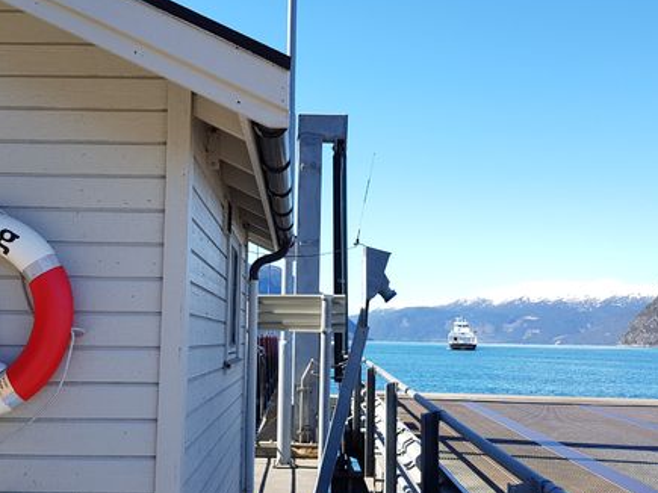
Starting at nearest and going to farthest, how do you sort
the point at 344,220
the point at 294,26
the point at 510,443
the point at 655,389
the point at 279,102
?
1. the point at 279,102
2. the point at 294,26
3. the point at 510,443
4. the point at 344,220
5. the point at 655,389

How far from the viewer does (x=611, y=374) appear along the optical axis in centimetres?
6808

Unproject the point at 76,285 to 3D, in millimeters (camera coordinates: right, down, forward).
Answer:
(-1069, 163, 2869)

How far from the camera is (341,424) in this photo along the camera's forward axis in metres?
5.26

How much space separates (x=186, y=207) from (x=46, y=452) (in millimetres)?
1172

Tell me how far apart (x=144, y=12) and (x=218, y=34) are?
0.95 feet

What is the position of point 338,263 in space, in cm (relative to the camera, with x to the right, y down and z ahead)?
(16, 32, 1279)

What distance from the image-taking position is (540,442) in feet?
25.6

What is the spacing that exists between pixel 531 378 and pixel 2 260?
57.6 metres

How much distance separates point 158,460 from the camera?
279cm

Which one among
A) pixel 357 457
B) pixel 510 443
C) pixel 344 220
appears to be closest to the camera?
pixel 510 443

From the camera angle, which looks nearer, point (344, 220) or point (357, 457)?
point (357, 457)

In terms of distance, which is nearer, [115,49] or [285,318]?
[115,49]

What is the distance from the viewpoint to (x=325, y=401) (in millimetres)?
8132

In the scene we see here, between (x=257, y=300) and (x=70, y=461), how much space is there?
445 cm

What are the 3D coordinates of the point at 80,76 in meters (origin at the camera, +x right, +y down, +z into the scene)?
(-1.08, -0.74, 2.97)

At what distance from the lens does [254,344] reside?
708 cm

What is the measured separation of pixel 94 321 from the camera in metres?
2.85

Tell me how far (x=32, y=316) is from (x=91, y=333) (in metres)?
0.26

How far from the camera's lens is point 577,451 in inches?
291

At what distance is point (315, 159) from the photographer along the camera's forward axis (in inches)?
447

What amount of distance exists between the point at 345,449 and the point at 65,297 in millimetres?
8852
